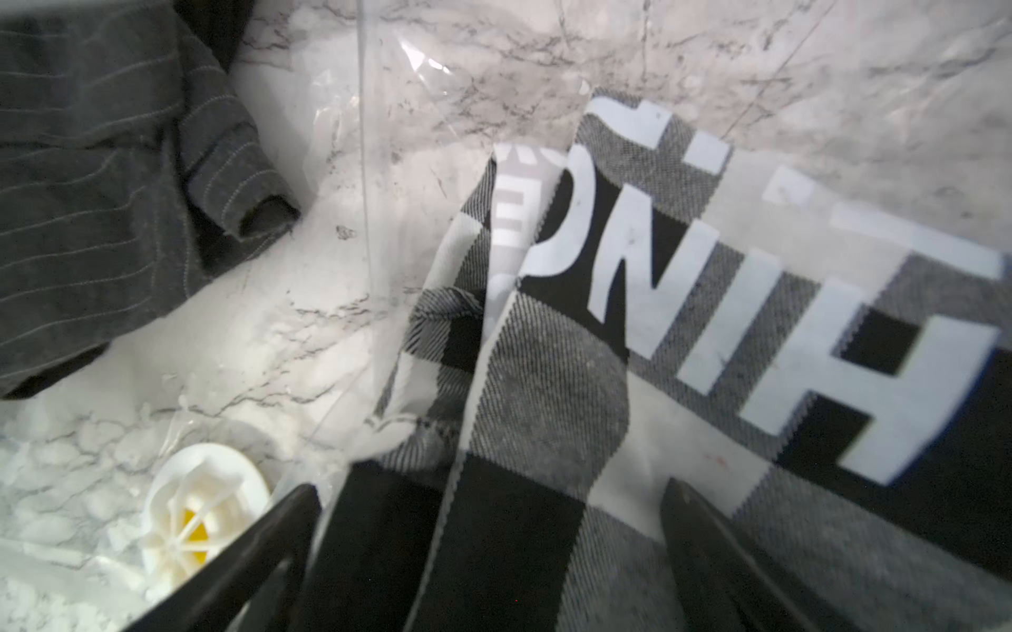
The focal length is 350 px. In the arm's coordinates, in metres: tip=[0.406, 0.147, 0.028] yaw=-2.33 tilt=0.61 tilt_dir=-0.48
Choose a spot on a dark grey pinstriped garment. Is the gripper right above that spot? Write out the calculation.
Dark grey pinstriped garment: at (99, 164)
Where the gripper would land: (508, 481)
Gap right in the picture: about -0.137 m
Gap up in the picture: about 0.099 m
Picture right, in the arm's axes = (cos(yaw), sin(yaw)) = (cos(-2.33), sin(-2.33)) = (-0.688, -0.725)
Picture up, in the arm's axes = (-sin(yaw), cos(yaw)) = (0.725, -0.688)
Move = gap right * picture right + gap up * picture up = -0.137 * (-0.688, -0.725) + 0.099 * (0.725, -0.688) = (0.166, 0.031) m
Target = tip + move = (0.406, 0.147) + (0.166, 0.031) = (0.572, 0.178) m
Length of the move = sqrt(0.166^2 + 0.031^2) = 0.169 m
Lined up (within 0.02 m)? 0.169 >= 0.02, so no
